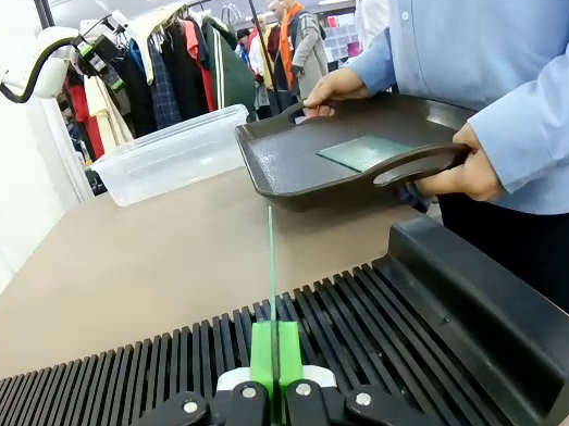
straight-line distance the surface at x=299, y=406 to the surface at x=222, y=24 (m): 2.00
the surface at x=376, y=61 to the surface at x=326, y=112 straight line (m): 0.13
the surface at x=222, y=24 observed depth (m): 1.80
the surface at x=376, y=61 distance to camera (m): 0.60
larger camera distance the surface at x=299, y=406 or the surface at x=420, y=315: surface at x=420, y=315
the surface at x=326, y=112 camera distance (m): 0.67
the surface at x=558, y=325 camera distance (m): 0.15
